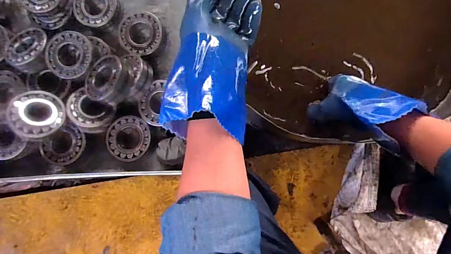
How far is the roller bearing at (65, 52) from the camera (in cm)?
67.2
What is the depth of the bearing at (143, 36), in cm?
70.6
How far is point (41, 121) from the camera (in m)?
0.65
